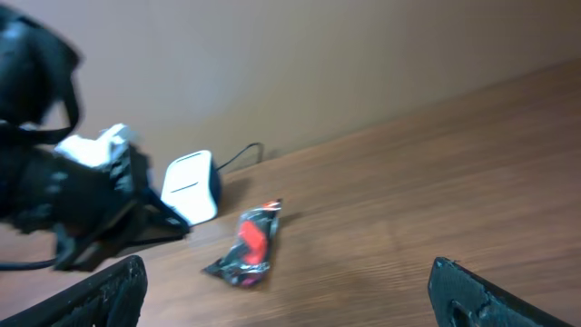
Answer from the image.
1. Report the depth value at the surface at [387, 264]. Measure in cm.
30.2 centimeters.
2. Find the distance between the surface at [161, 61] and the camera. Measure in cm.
57.5 centimeters.
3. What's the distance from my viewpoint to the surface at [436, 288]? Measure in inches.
3.5 inches.
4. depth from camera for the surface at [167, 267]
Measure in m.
0.434 meters.
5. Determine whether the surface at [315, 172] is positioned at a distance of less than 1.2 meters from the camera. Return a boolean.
True
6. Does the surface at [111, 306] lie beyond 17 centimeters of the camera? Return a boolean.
False
